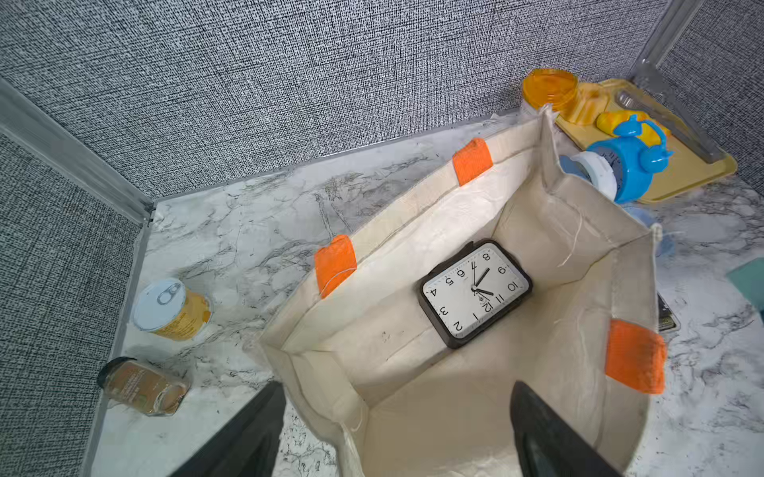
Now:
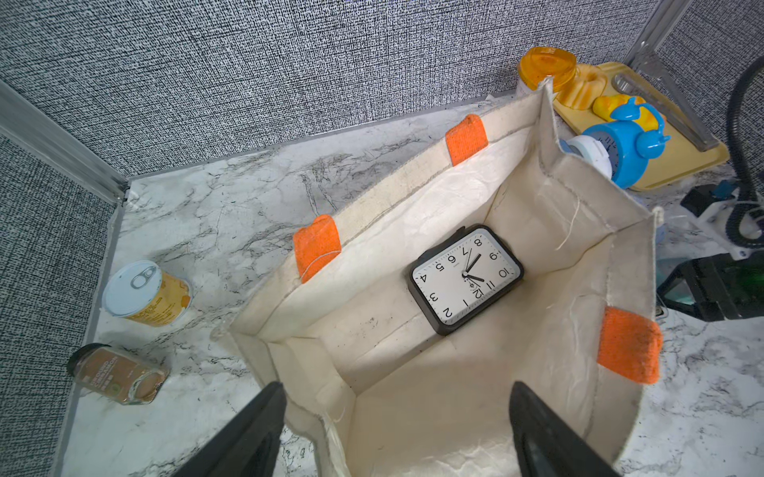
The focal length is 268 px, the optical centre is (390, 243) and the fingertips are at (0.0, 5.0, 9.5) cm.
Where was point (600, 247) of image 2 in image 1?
[604, 262]
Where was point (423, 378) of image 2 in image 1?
[435, 391]
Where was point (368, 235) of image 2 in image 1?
[382, 252]
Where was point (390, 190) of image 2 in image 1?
[401, 211]
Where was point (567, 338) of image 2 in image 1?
[575, 351]
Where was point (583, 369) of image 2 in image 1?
[591, 380]
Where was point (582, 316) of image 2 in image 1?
[589, 328]
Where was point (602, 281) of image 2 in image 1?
[607, 294]
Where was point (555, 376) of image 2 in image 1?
[564, 388]
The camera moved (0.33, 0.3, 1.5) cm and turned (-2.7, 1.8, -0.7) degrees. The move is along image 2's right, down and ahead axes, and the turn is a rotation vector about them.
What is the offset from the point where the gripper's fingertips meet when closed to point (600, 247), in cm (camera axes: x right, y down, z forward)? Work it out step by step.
Match in image 1: (604, 262)
Lens distortion: small
With the camera's turn undone = (604, 262) rotated by (2.7, -1.8, 0.7) degrees = (590, 252)
Disparity in x = 590 − 600 = -10 px
Pixels from centre = 590 − 390 = 200 px
Depth = (focal length × move right − pixels from centre × move ahead) ÷ disparity = (268 × 0.33 − 200 × 1.5) ÷ (-10) = (88.44 − 300) ÷ (-10) = -211.56 ÷ (-10) = 21.2 cm
Right of the camera = (x − centre x) × depth ÷ focal length = (600 − 390) × 21.2 ÷ 268 = 16.6 cm
Down from the camera = (y − centre y) × depth ÷ focal length = (247 − 243) × 21.2 ÷ 268 = 0.3 cm
From the fingertips = (right, down, depth) − fingertips = (16.6, 0.3, 21.2) − (0.0, 5.0, 9.5) = (16.6, -4.7, 11.7) cm
Between the fingers? no
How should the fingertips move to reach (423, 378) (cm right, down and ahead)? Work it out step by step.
Match in image 1: (435, 391)
Lens distortion: small
With the camera's turn undone = (435, 391) rotated by (2.7, -1.8, 0.7) degrees = (424, 375)
Disparity in y = 375 − 378 = -3 px, too small to triangulate
Depth by eye ≈ 31.1 cm
Right of the camera ≈ 3.7 cm
Down from the camera ≈ 14.8 cm
From the fingertips = (right, down, depth) − fingertips = (3.7, 14.8, 31.1) − (0.0, 5.0, 9.5) = (3.7, 9.8, 21.6) cm
Between the fingers? no
